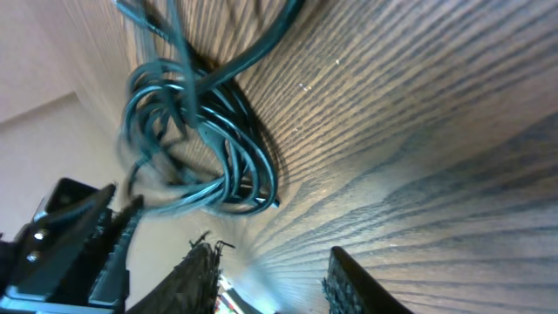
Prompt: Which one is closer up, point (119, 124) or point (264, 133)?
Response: point (264, 133)

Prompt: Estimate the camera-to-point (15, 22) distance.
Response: 54.2 cm

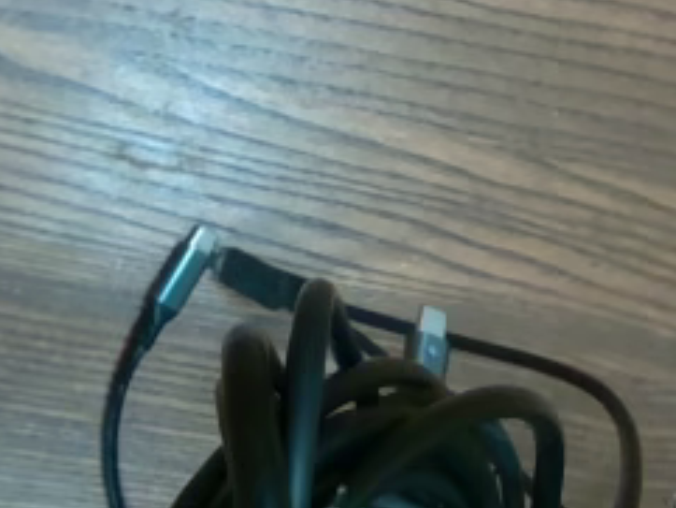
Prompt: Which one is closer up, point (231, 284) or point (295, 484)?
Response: point (295, 484)

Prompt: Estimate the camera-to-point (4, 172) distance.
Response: 27.1 cm

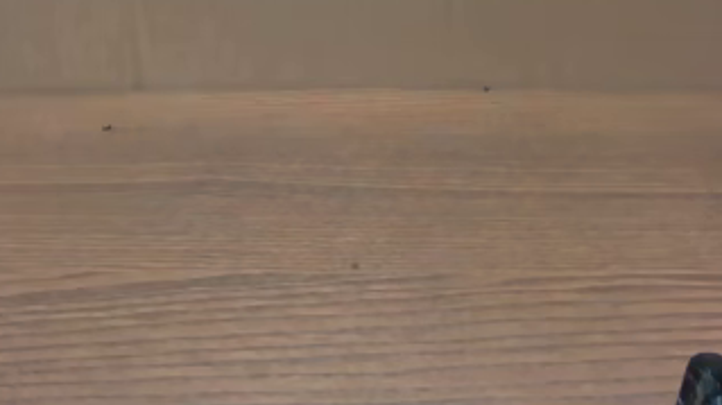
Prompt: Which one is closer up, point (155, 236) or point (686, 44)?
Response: point (155, 236)

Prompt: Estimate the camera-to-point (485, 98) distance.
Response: 61.1 cm

